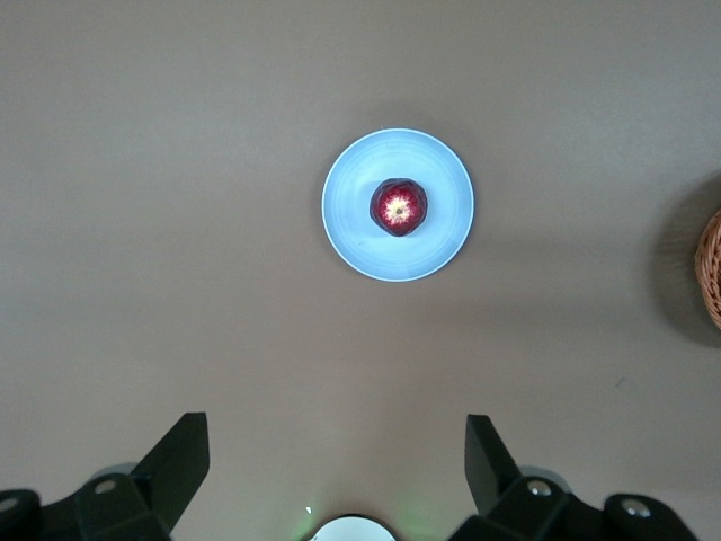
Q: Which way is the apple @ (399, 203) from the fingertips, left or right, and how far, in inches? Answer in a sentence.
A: The lateral move that lines the hand up with the apple @ (399, 203) is 2.0 in to the right.
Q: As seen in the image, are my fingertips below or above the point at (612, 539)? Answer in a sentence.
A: In the image, the fingertips are above the point at (612, 539).
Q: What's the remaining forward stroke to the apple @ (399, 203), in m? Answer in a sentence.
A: In the pointing direction, the distance still to close between the jaws and the apple @ (399, 203) is 0.363 m.
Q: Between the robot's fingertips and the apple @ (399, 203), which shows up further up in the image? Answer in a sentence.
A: In the image, the apple @ (399, 203) appears further up.
